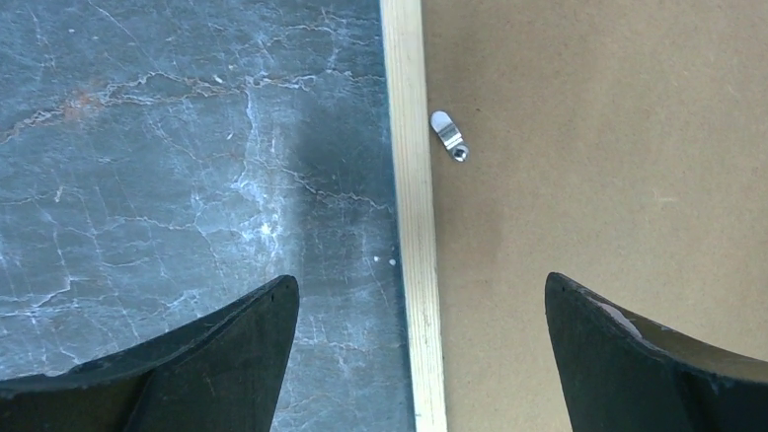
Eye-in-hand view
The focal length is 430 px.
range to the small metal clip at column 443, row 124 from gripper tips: 7 centimetres
